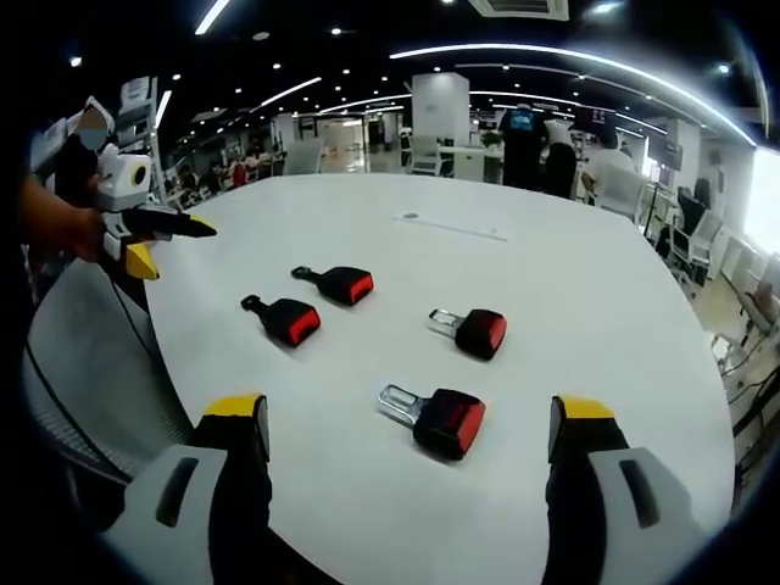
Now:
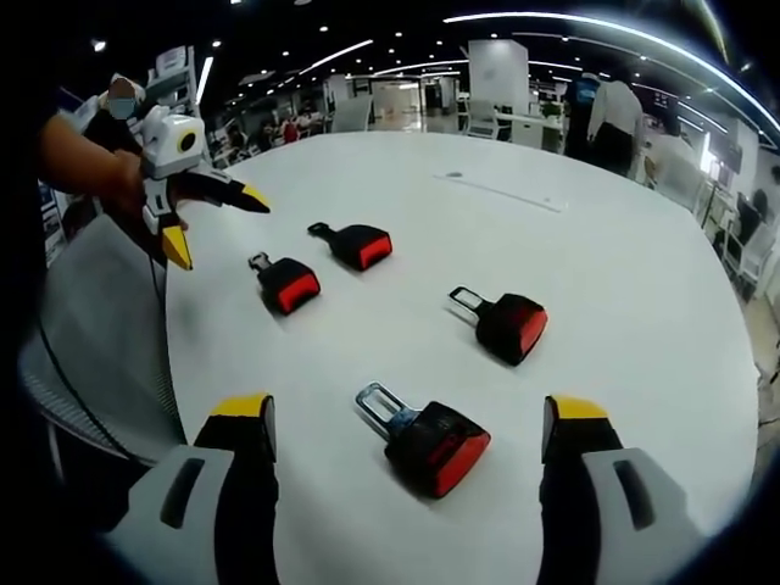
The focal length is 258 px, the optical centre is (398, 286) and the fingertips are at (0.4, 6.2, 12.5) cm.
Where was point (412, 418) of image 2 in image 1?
[425, 404]
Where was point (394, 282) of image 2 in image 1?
[380, 312]
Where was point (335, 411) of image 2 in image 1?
[358, 413]
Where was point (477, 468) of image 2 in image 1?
[482, 428]
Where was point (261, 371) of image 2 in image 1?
[283, 393]
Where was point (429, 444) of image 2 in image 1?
[446, 417]
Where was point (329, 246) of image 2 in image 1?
[316, 287]
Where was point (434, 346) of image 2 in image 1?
[424, 355]
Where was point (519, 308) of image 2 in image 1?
[485, 319]
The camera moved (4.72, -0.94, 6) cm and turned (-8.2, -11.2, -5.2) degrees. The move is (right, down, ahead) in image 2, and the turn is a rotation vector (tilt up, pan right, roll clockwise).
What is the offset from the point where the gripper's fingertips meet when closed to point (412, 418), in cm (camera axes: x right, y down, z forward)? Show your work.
Same point in image 1: (425, 404)
Lens distortion: small
Corrected for the turn = (425, 404) rotated by (8.2, 11.2, 5.2) degrees = (466, 369)
Parallax in x = 466 − 412 = 54 px
Pixels from centre = 466 − 398 = 68 px
Depth = (focal length × move right − pixels from centre × move ahead) ÷ parallax = (258 × 4.72 − 68 × 6) ÷ 54 = (1217.76 − 408) ÷ 54 = 809.76 ÷ 54 = 15.0 cm
Right of the camera ≈ 0.9 cm
Down from the camera ≈ 8.5 cm
Offset = (right, down, depth) − fingertips = (0.9, 8.5, 15.0) − (0.4, 6.2, 12.5) = (0.5, 2.3, 2.5) cm
Between the fingers? no
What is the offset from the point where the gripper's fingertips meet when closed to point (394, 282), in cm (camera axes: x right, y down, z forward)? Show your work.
Same point in image 1: (380, 312)
Lens distortion: small
Corrected for the turn = (380, 312) rotated by (8.2, 11.2, 5.2) degrees = (430, 276)
Parallax in x = 430 − 394 = 36 px
Pixels from centre = 430 − 398 = 32 px
Depth = (focal length × move right − pixels from centre × move ahead) ÷ parallax = (258 × 4.72 − 32 × 6) ÷ 36 = (1217.76 − 192) ÷ 36 = 1025.76 ÷ 36 = 28.5 cm
Right of the camera = (x − centre x) × depth ÷ focal length = (394 − 398) × 28.5 ÷ 258 = -0.4 cm
Down from the camera = (y − centre y) × depth ÷ focal length = (282 − 286) × 28.5 ÷ 258 = -0.4 cm
Offset = (right, down, depth) − fingertips = (-0.4, -0.4, 28.5) − (0.4, 6.2, 12.5) = (-0.8, -6.6, 16.0) cm
Between the fingers? no
